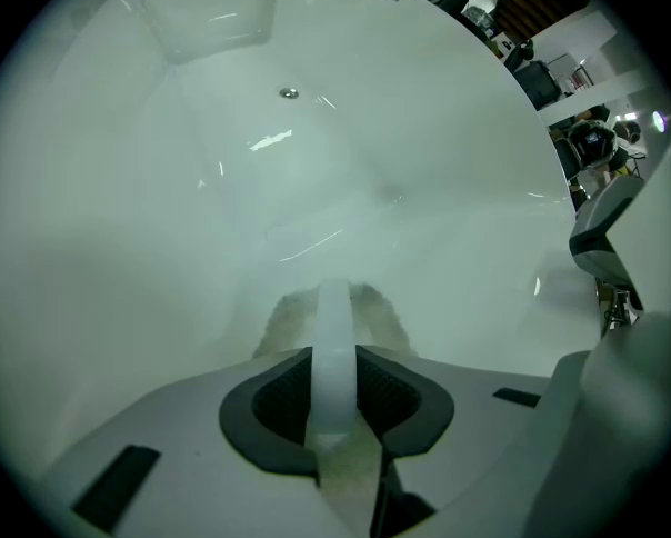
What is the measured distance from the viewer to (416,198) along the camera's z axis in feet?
1.443

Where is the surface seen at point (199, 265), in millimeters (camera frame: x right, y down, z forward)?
(-306, -8, 315)

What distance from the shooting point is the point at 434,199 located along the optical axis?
427 mm

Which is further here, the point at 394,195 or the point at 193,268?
the point at 394,195

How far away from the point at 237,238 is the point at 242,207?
0.074 m

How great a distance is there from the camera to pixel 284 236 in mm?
374

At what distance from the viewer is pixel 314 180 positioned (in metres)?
0.408

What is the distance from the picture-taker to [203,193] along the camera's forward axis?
0.308m

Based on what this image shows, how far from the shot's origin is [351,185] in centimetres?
44.0

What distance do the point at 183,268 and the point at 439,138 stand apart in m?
0.767

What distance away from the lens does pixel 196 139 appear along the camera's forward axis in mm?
290

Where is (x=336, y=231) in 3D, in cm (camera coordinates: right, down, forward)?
(0.2, -9.3, 41.4)

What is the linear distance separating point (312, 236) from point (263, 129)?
345 millimetres

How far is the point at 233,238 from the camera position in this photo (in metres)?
0.334

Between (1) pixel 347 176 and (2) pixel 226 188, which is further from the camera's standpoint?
(1) pixel 347 176

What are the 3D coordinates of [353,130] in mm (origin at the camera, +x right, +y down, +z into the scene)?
(62, -442, 445)

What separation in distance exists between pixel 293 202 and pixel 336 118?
0.353 metres

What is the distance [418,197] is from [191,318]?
668 millimetres

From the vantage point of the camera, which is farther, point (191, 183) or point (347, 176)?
point (347, 176)

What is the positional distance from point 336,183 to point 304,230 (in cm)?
16.2

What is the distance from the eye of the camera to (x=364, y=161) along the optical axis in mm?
451
